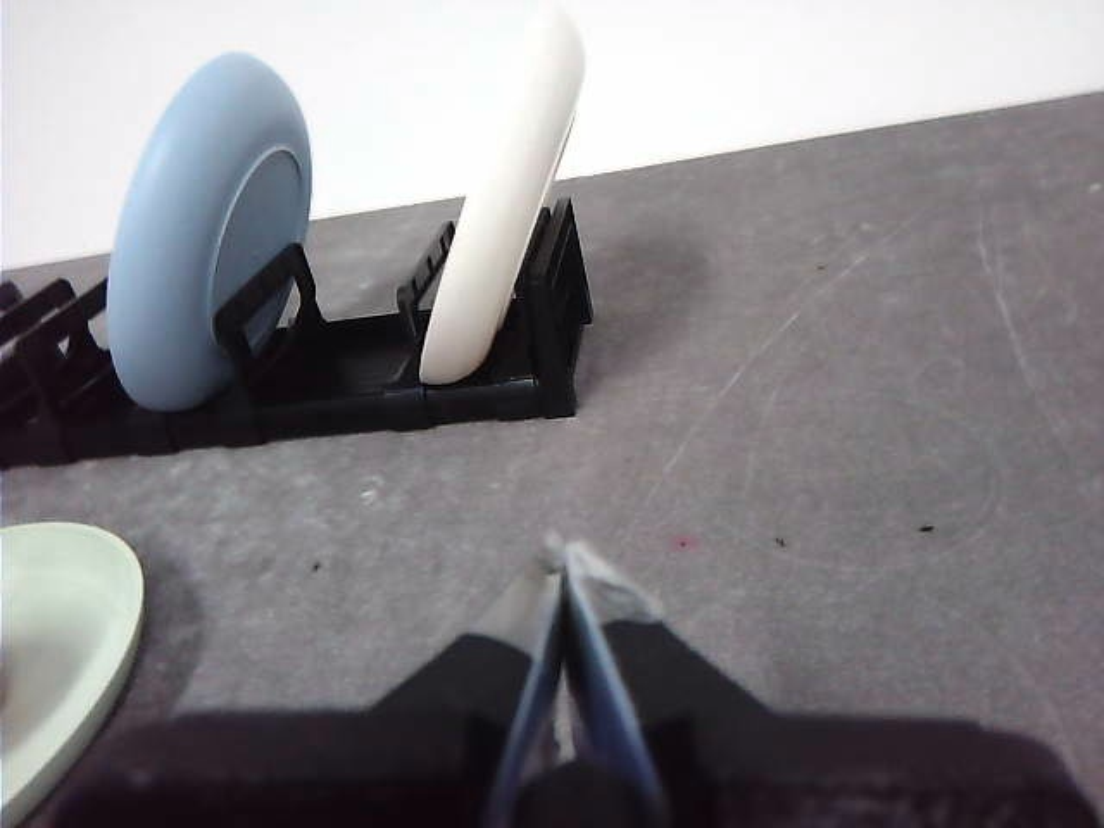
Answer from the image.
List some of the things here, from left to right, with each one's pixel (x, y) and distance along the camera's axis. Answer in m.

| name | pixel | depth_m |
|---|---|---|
| black dish rack | [62, 401] | 0.460 |
| white plate | [73, 594] | 0.345 |
| white plate | [221, 183] | 0.361 |
| white plate | [525, 147] | 0.314 |

